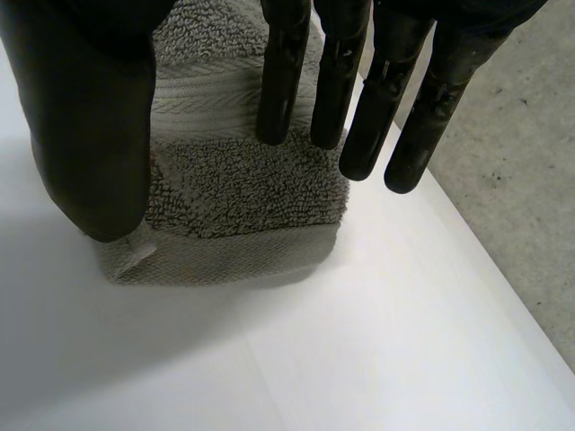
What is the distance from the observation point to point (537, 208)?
516mm

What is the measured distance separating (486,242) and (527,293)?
9.2 cm

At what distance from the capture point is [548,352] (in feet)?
1.539

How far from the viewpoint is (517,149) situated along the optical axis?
1.733 ft

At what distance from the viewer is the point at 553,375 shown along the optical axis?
0.438m

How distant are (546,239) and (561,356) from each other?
0.551 ft

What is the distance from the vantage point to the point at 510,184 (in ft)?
1.755

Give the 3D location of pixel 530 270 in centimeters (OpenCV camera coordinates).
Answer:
(36.9, 8.7, 52.5)

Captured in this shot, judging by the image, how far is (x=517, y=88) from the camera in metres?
0.525

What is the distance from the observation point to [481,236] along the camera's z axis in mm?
562

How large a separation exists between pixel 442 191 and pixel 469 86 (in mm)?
173

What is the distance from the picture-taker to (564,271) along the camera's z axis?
0.501 meters

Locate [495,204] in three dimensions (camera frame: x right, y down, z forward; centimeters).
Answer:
(32.9, -1.3, 54.8)

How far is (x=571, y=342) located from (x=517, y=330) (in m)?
0.145

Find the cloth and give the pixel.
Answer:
(243, 189)
